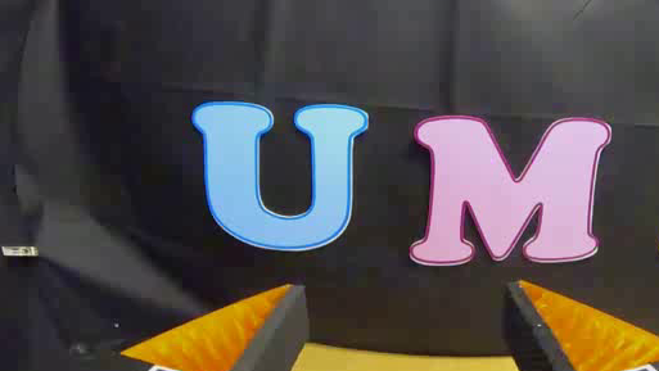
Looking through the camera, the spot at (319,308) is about 821 mm away.
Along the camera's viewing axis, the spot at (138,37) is 762 mm out.
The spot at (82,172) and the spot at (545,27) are 1031 mm apart.
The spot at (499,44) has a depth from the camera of 652 mm.
